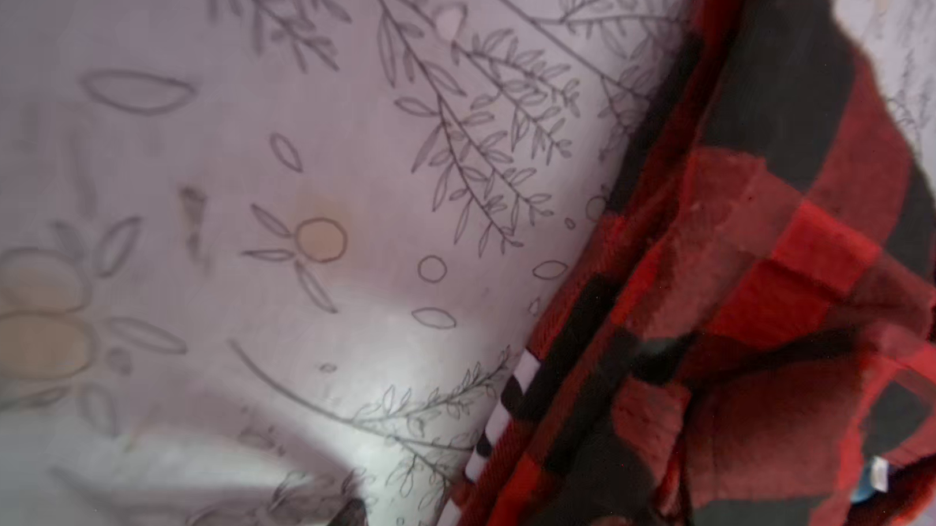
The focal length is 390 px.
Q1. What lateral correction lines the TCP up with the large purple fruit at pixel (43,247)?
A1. I can't answer that: there isn't a large purple fruit in the photo.

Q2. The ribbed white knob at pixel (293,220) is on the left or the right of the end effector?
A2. I can't spot any ribbed white knob.

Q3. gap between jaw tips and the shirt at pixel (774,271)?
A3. 8.8 cm

